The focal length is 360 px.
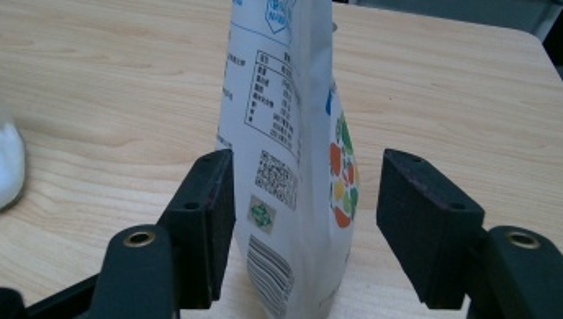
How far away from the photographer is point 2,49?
13.39 inches

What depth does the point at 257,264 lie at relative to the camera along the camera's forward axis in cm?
14.2

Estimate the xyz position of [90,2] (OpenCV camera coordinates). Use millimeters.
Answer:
(-235, -194, 436)

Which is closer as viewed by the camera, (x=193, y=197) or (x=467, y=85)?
(x=193, y=197)

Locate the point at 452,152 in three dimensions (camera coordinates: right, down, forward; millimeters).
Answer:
(122, -5, 255)

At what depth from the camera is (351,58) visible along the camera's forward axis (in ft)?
1.172

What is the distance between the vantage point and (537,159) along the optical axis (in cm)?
25.4

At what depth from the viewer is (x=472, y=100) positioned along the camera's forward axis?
0.309 metres

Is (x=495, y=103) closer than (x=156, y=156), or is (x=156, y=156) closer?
(x=156, y=156)

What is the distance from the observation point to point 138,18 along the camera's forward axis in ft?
1.334

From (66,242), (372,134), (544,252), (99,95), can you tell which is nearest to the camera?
(544,252)

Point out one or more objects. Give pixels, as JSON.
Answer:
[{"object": "pouch", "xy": [292, 133]}]

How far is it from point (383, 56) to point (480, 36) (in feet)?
0.445

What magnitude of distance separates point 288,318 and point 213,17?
14.83 inches

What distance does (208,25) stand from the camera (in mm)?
400

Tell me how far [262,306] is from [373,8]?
41.0 centimetres

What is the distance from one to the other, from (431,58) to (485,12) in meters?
1.306

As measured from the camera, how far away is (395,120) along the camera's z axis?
283 millimetres
